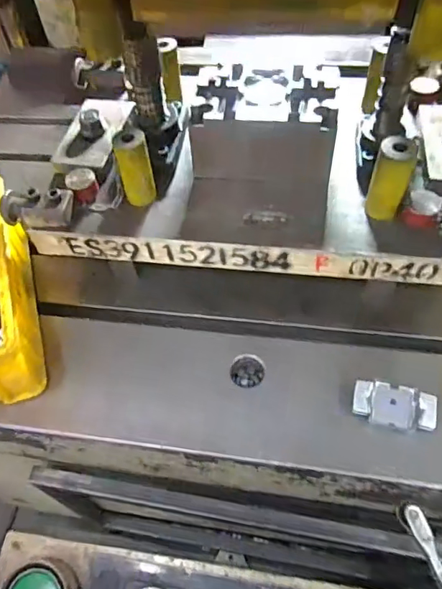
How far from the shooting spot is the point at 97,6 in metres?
0.444

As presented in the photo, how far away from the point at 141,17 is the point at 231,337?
39.3 centimetres

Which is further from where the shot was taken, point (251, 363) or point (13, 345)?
point (251, 363)

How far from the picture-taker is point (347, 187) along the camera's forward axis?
646 mm

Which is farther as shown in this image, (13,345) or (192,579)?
(192,579)

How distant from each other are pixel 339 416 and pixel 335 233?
0.741 feet

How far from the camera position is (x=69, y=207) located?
0.615 meters

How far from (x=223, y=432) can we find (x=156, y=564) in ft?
0.623

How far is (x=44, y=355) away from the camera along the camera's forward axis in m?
0.664

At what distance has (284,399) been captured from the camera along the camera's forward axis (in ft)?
2.100

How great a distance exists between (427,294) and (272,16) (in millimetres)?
432

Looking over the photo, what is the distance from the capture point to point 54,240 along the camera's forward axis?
0.636 metres

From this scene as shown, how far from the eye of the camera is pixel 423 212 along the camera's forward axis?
582mm

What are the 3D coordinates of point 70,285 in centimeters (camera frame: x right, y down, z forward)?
(-23.0, -1.4, 73.0)

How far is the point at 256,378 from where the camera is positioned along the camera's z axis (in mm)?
655

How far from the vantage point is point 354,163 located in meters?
0.663

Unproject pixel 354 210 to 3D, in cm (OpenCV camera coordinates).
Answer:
(16.6, -10.6, 62.7)

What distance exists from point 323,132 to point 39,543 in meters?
0.641

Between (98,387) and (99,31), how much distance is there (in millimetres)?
422

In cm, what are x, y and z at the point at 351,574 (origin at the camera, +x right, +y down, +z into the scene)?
(30.8, 67.3, 120.1)
